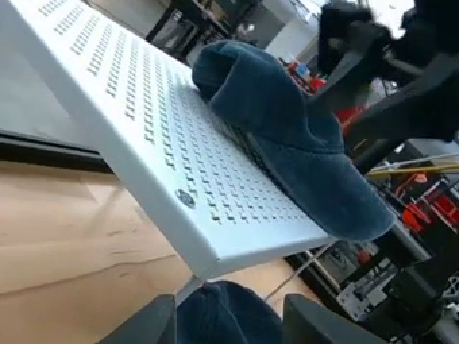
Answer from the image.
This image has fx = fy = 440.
Measured from the fingertips, the blue hat seen at (255,97) is 23.9 centimeters away.
